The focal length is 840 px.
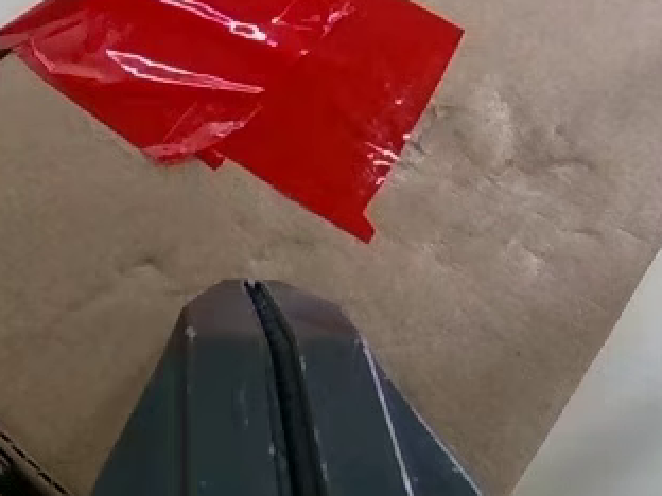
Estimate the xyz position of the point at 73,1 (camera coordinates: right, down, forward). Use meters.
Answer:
(-0.039, -0.038, 0.123)

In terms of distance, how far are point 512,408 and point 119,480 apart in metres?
0.058

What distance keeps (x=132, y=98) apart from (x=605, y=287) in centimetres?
6.9

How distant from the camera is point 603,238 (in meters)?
0.124

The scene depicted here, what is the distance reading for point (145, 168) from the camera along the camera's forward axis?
11.0 cm

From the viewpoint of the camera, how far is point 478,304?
0.113 m

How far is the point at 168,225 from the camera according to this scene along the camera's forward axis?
0.349 feet

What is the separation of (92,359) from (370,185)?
4.6 cm

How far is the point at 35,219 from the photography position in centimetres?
10.2

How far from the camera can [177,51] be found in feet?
0.400

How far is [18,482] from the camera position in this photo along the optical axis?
0.088 metres

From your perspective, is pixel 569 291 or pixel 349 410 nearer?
pixel 349 410

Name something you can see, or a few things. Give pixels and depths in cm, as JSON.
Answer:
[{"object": "tape", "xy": [238, 54], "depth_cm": 12.5}]

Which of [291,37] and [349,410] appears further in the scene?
[291,37]

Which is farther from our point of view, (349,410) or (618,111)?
(618,111)

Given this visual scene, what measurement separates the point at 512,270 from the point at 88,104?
62mm

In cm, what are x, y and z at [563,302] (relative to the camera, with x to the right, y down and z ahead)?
(3.0, 0.7, 11.6)

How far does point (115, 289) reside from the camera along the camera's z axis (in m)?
0.100
